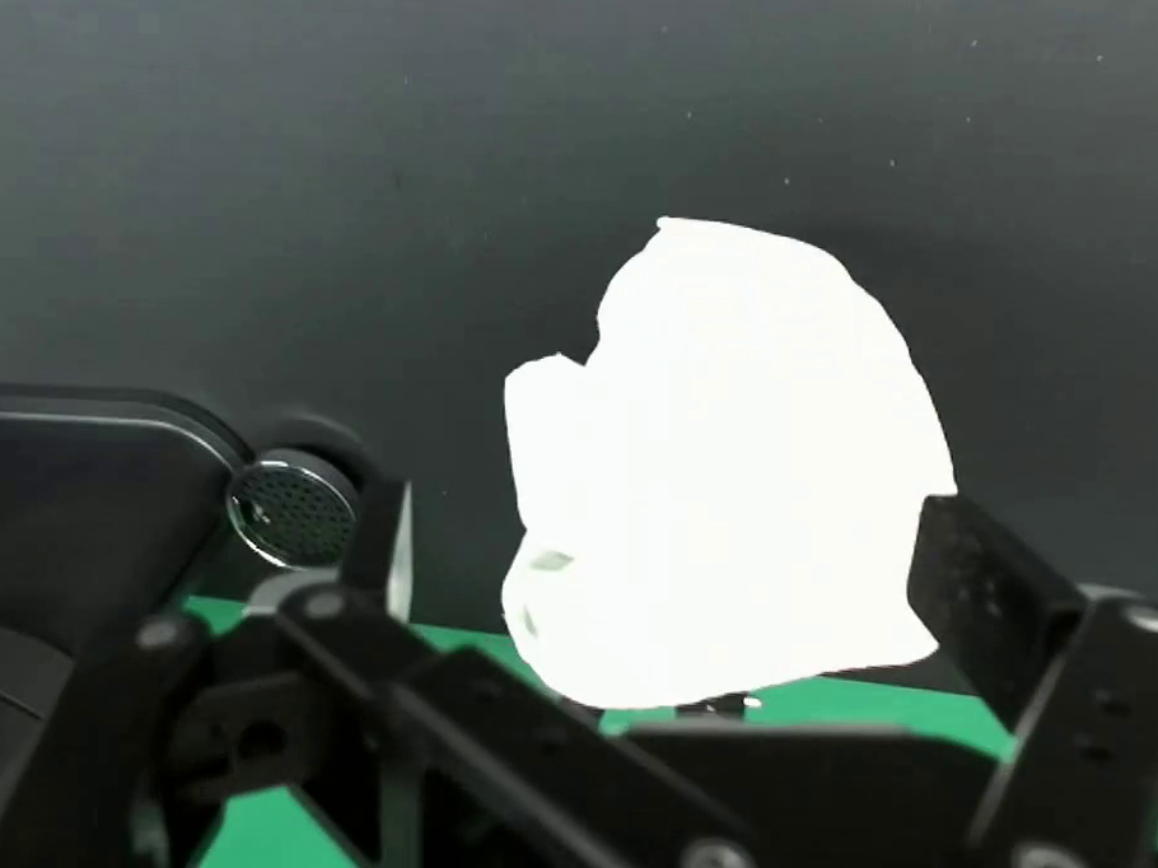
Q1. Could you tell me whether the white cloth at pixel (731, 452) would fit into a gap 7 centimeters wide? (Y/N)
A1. N

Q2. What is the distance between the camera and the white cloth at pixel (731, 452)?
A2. approx. 13.0 inches

